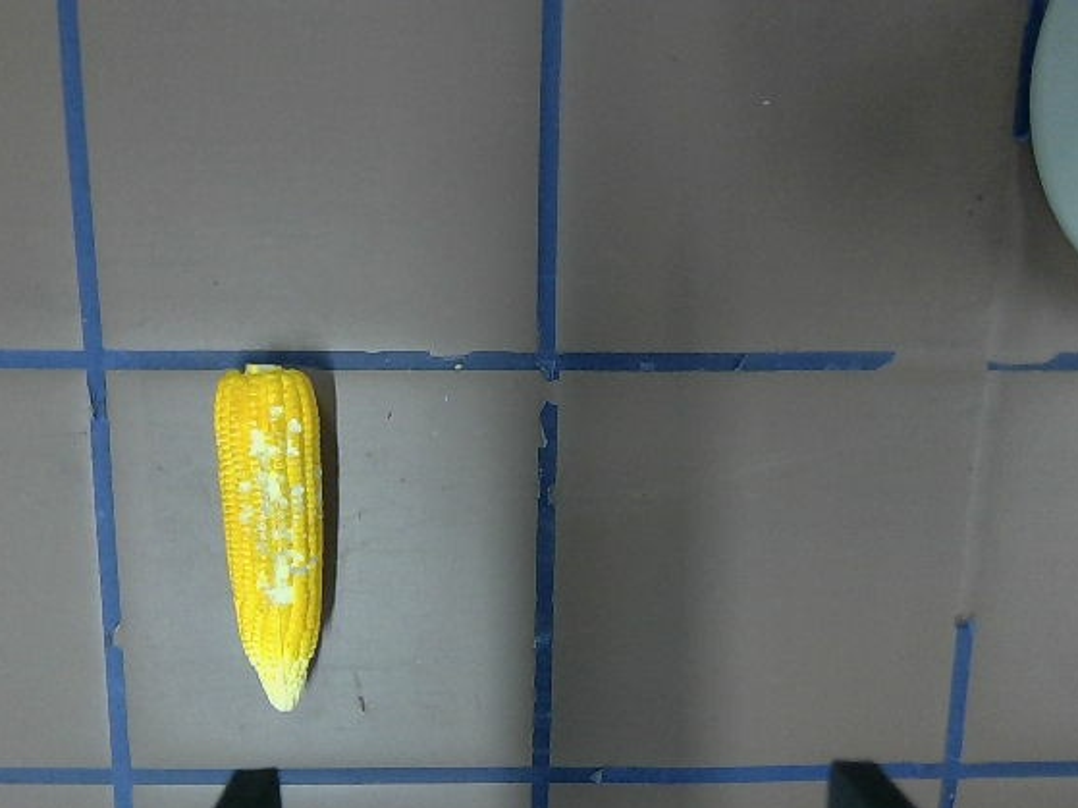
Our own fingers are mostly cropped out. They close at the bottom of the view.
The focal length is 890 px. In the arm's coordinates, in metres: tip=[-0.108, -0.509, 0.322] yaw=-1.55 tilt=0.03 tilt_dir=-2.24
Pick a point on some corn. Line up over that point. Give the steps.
Corn: at (265, 404)
Spot straight below the gripper: (489, 491)
Offset right in the picture ≈ -0.108 m
Offset up in the picture ≈ 0.053 m
Picture right, in the arm's axes = (cos(yaw), sin(yaw)) = (cos(-1.55), sin(-1.55)) = (0.021, -1.000)
Picture up, in the arm's axes = (-sin(yaw), cos(yaw)) = (1.000, 0.021)
Move = offset right * picture right + offset up * picture up = -0.108 * (0.021, -1.000) + 0.053 * (1.000, 0.021) = (0.051, 0.109) m
New position = tip + move = (-0.108, -0.509) + (0.051, 0.109) = (-0.057, -0.400) m
Distance to move = sqrt(0.051^2 + 0.109^2) = 0.120 m
Already lined up (within 0.02 m)? 0.120 >= 0.02, so no
